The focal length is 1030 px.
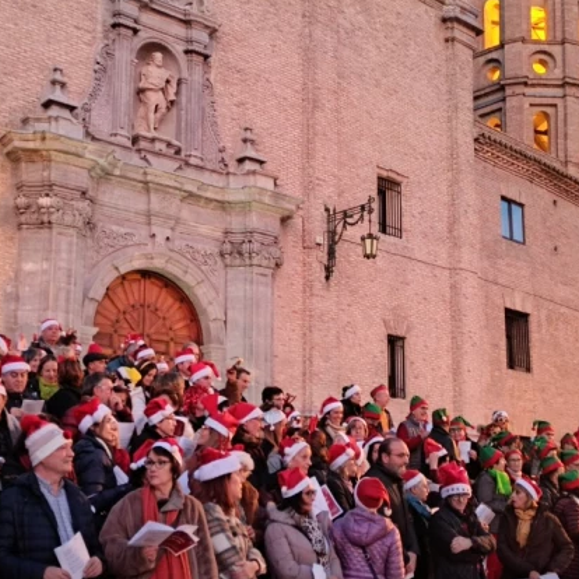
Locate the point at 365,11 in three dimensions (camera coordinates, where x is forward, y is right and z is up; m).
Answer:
(22.25, 1.62, 5.94)

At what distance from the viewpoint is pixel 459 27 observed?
24215 mm

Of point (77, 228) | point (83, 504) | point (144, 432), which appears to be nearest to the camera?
point (83, 504)

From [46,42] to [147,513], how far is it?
39.5ft

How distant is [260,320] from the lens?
59.3ft

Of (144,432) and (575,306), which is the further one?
(575,306)

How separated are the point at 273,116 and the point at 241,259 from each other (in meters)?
3.16

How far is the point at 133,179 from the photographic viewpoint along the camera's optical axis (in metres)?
16.9

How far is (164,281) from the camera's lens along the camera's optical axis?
17.7 metres

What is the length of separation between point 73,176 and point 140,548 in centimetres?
1068

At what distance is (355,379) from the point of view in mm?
20074

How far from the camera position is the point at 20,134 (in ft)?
49.8

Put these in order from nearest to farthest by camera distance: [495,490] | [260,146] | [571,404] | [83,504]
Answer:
[83,504], [495,490], [260,146], [571,404]

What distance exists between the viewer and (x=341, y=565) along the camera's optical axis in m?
7.31

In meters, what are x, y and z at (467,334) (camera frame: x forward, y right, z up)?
(22.67, 3.89, -1.00)

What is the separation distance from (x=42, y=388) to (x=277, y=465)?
274 centimetres

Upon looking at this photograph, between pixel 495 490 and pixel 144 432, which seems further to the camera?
pixel 495 490

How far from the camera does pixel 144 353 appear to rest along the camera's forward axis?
1231 cm

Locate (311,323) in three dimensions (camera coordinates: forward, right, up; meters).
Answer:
(19.13, 0.40, -0.64)

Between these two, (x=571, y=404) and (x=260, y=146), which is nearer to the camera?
(x=260, y=146)

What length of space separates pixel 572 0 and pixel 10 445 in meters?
33.6

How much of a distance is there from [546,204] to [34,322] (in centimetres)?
1681

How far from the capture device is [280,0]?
66.7 feet
